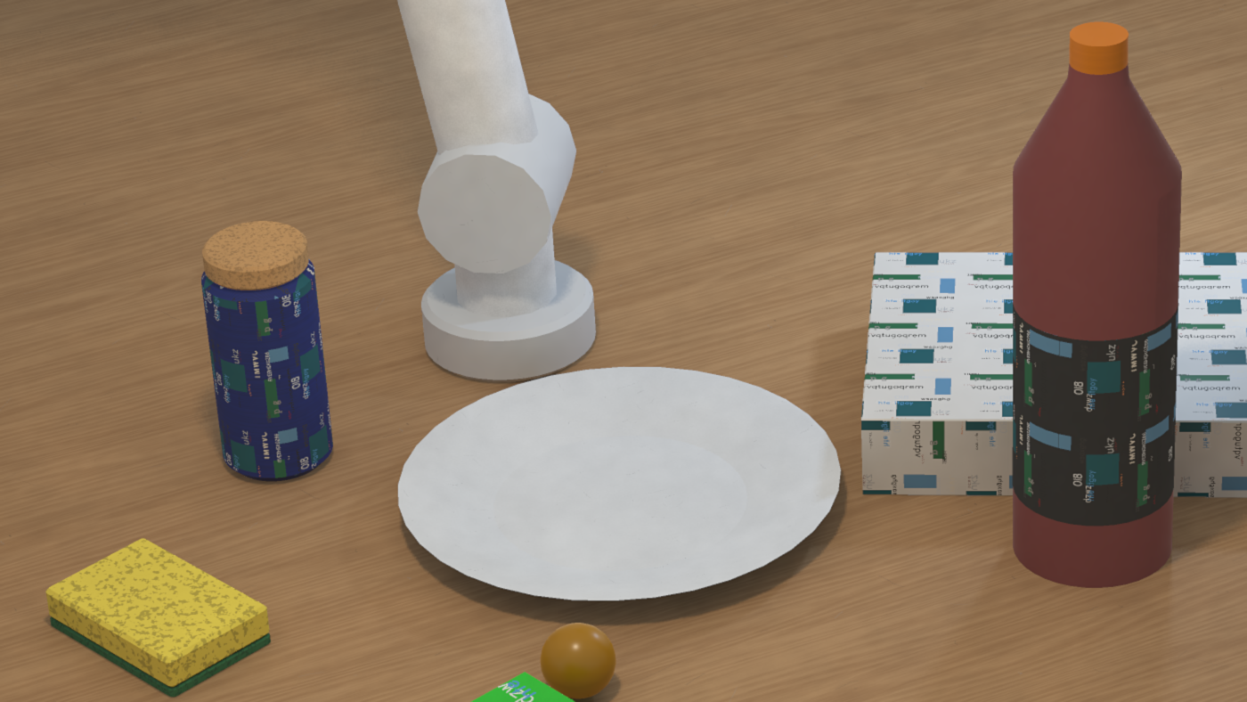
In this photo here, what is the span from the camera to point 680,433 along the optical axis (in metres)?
2.148

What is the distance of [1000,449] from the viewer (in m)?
2.064

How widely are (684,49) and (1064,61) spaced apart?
0.271 meters

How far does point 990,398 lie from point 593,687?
0.315 m

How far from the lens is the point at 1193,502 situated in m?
2.063

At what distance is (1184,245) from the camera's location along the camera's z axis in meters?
2.328

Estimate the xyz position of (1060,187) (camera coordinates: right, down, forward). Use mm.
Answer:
(225, -84, 1885)

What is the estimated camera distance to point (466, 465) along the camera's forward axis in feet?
6.949

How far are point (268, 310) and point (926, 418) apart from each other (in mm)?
377

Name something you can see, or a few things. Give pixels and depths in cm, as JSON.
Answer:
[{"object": "bottle", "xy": [1095, 327], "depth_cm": 191.4}, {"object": "sponge", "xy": [158, 616], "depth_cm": 197.2}]

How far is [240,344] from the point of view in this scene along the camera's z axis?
208.5 cm

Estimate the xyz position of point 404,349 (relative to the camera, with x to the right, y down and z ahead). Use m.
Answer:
(-0.135, -0.001, 2.263)

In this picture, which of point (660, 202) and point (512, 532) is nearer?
point (512, 532)

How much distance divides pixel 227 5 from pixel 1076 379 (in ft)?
3.279

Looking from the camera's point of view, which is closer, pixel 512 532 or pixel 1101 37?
pixel 1101 37

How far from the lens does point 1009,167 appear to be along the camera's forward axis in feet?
7.990

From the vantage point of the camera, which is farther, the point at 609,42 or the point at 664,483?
the point at 609,42

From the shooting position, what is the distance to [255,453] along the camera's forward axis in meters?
2.121
